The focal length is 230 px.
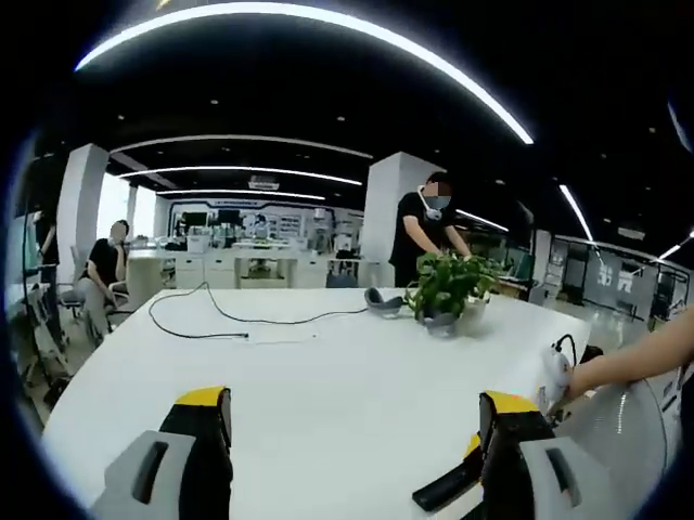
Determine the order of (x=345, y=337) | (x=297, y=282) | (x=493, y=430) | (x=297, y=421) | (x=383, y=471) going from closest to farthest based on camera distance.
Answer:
(x=493, y=430)
(x=383, y=471)
(x=297, y=421)
(x=345, y=337)
(x=297, y=282)

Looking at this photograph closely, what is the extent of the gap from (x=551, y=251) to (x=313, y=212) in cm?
568.2

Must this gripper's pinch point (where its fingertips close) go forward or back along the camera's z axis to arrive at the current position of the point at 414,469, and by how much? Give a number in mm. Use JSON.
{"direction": "forward", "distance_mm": 109}

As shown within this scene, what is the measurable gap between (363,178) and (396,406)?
4895 millimetres

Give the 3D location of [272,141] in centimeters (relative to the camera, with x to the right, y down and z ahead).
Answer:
(-139.1, -222.0, 299.4)

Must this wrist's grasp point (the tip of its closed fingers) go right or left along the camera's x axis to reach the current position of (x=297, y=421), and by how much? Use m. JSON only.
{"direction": "left", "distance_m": 0.099}

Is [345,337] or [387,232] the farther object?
[387,232]

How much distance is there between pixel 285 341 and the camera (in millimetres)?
595

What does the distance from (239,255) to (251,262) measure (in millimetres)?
1263

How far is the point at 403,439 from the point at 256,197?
537.3cm

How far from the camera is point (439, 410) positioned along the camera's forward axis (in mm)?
368

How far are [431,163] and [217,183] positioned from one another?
4.661 meters

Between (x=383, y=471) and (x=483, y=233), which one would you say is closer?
(x=383, y=471)

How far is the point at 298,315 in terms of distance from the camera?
2.623 feet

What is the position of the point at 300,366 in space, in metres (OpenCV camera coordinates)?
(-0.134, 0.199, 0.487)

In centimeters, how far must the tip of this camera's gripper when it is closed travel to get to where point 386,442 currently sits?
26.5

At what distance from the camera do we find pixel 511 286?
1.746m

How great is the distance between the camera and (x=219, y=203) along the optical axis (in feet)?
14.480

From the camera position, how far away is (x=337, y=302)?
1019 millimetres

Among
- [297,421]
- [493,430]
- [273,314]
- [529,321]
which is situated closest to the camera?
[493,430]

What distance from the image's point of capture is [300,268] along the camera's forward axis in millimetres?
2773

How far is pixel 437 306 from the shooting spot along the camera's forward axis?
0.807m

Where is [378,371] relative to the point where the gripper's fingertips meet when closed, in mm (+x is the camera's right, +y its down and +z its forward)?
(48, 161, 378)

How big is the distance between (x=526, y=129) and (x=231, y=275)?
11.864 ft

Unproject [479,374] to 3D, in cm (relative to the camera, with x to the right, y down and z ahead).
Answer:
(30.5, 23.9, 48.9)

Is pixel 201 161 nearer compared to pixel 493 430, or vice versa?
pixel 493 430

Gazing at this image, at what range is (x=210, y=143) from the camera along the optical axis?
8.936ft
